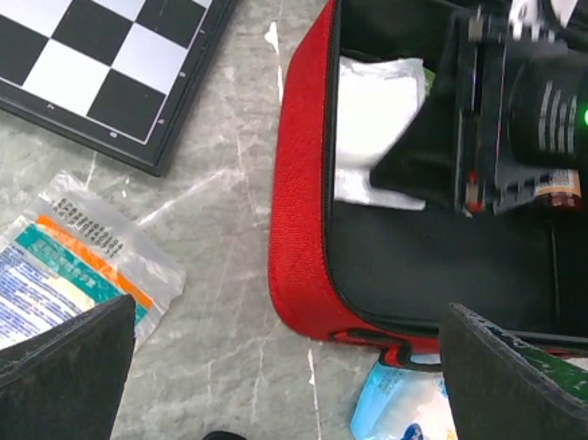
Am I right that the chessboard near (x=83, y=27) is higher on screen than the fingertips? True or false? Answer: True.
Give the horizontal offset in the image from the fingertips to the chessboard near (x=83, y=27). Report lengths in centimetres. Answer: Looks like 12.8 cm to the left.
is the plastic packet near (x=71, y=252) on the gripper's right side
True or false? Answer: False.
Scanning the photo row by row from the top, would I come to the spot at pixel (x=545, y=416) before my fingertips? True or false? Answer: False.
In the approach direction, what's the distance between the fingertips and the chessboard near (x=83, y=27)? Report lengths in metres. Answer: Approx. 0.212 m.
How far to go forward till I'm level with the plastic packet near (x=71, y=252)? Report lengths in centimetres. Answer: 10.3 cm from the fingertips.
